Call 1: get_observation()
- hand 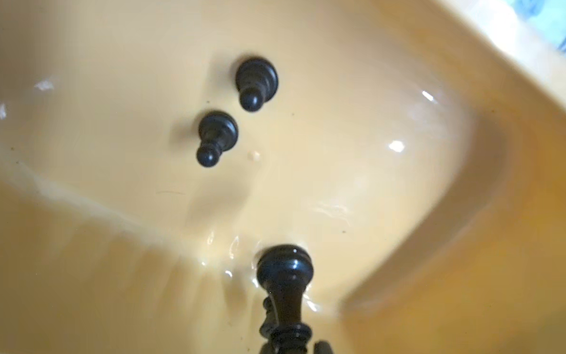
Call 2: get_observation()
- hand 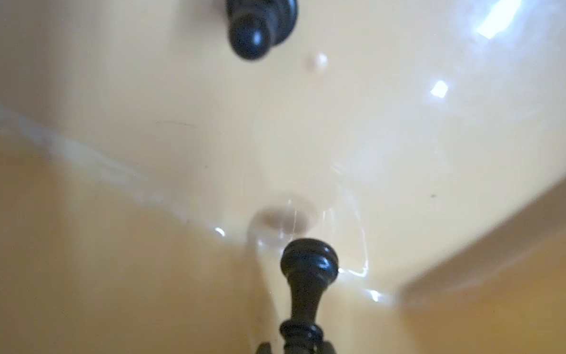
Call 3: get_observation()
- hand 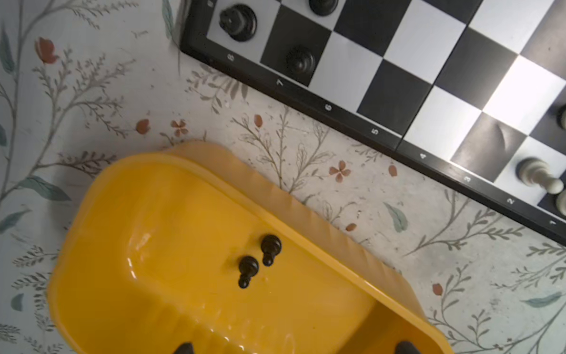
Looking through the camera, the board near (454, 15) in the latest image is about 0.167 m away.
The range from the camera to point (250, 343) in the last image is 0.281 m.
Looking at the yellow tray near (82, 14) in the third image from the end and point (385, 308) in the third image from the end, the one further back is point (385, 308) in the third image from the end.
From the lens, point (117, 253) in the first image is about 0.159 m away.
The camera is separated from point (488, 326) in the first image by 0.132 m.
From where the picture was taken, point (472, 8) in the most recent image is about 0.165 m away.
